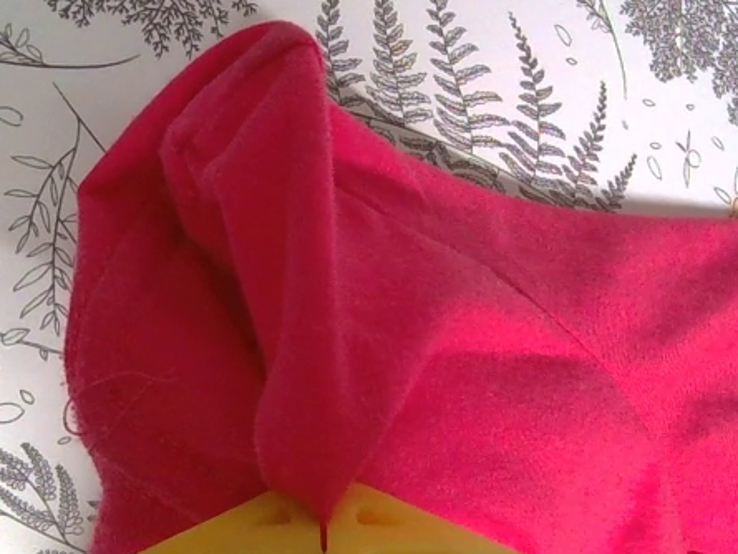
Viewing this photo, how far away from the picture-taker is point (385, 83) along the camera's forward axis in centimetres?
19.3

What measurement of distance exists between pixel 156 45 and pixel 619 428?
0.580 ft

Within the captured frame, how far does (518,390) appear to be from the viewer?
18.9cm

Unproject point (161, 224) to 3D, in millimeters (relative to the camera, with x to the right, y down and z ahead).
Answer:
(-52, -13, 158)

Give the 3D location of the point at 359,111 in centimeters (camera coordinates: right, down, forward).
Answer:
(-0.3, -4.8, 18.9)

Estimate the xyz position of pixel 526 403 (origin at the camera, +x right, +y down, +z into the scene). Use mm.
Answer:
(45, 36, 189)

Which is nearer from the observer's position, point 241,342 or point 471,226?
point 241,342

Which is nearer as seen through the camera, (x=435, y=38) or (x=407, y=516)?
(x=407, y=516)

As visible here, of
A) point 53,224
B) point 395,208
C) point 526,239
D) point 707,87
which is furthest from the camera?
point 707,87

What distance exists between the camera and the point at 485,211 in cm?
20.3

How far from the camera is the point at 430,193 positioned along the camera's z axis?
0.19 meters

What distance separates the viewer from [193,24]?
16.7 cm

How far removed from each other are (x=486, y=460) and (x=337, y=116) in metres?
0.10

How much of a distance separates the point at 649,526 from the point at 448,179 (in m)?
0.13

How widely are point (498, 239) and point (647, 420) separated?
0.271 ft

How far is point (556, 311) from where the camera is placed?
210mm

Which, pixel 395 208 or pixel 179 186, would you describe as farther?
pixel 395 208

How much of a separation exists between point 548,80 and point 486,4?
33mm

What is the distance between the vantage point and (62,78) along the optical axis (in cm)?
15.2

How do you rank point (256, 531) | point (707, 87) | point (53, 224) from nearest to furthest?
point (256, 531) → point (53, 224) → point (707, 87)

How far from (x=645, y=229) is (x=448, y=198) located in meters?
0.08

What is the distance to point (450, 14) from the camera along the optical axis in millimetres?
204

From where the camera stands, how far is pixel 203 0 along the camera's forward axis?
0.552 ft
